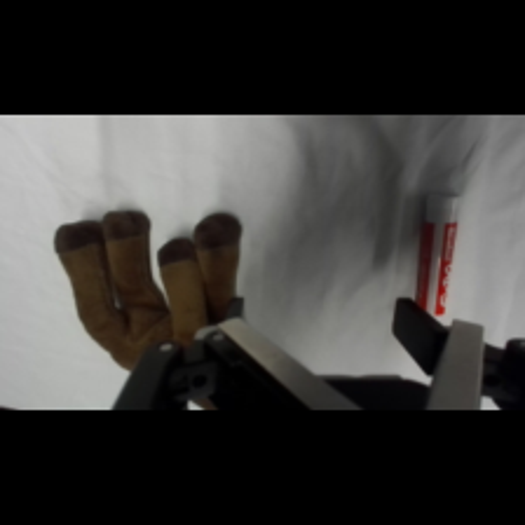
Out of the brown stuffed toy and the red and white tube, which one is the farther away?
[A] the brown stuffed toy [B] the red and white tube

[A] the brown stuffed toy

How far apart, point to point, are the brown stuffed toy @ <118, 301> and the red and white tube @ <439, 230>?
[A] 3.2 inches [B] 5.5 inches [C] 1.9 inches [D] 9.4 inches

[D] 9.4 inches

